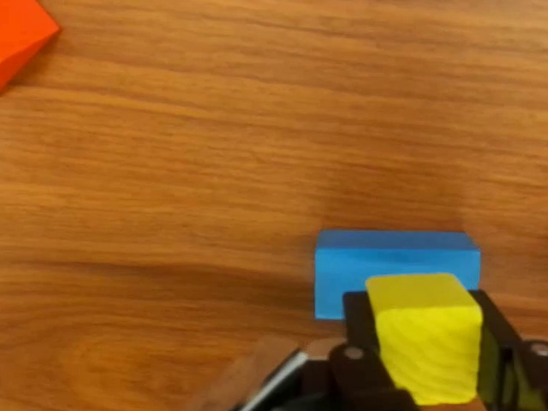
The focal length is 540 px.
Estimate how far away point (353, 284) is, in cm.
21.3
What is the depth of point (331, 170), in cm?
22.9
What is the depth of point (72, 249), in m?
0.245
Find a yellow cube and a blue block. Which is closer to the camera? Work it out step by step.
Yellow cube: pixel (427, 311), depth ≈ 14.8 cm
Blue block: pixel (361, 255), depth ≈ 21.0 cm
Depths: 14.8 < 21.0
Closer to the camera: yellow cube
